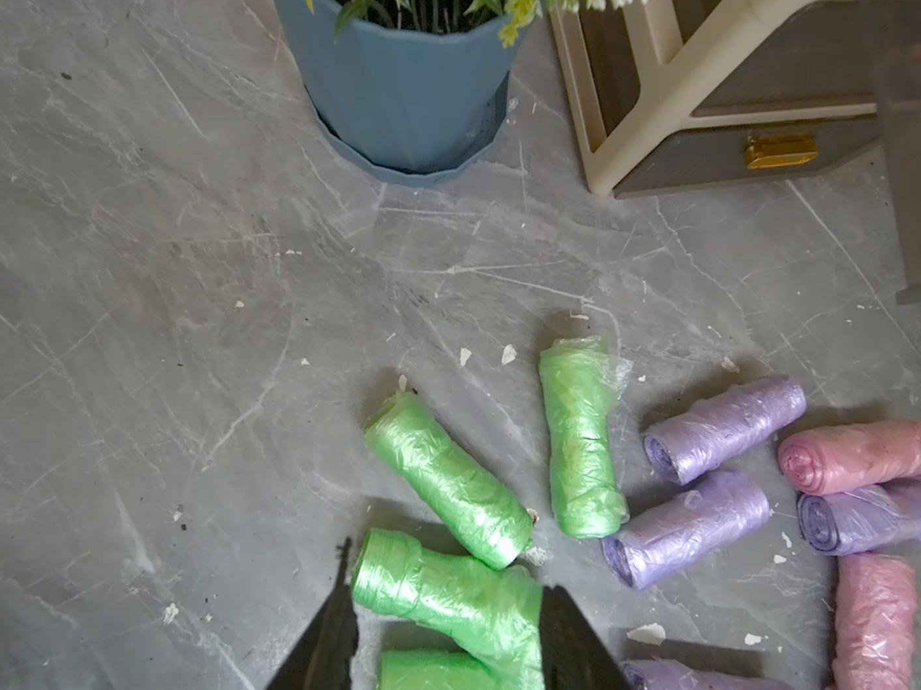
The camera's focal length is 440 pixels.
When the potted plant at pixel <406, 51> and the pink roll at pixel <834, 460> are compared, the object closer to the robot's fingertips is the potted plant.
toward the stored lilac roll at pixel <724, 425>, the camera-relative depth direction for the potted plant at pixel <406, 51>: farther
The side of the image the potted plant at pixel <406, 51> must move toward to reach the stored lilac roll at pixel <724, 425> is the right.
